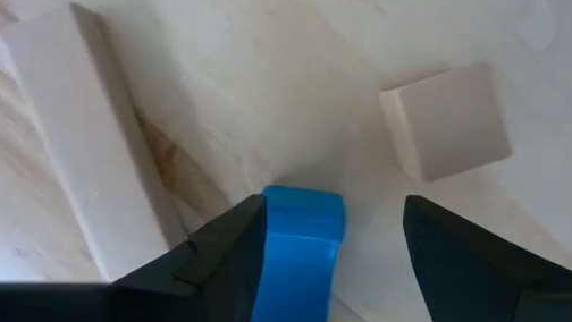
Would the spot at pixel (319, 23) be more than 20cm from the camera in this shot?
no

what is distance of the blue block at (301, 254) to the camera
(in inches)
4.6

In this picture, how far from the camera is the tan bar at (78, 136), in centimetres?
13.5

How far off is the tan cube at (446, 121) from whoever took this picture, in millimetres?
107

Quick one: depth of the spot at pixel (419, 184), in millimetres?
138

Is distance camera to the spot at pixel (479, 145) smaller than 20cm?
yes

